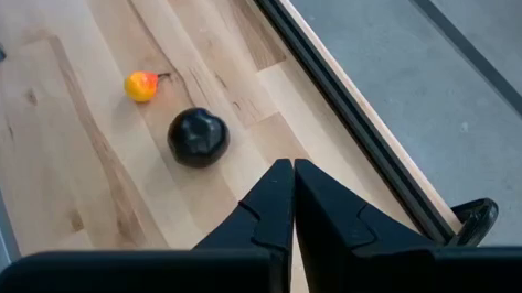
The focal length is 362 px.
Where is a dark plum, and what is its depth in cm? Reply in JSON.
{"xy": [197, 136], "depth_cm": 32.8}
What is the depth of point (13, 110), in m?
0.367
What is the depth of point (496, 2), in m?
1.721
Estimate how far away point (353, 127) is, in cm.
37.9
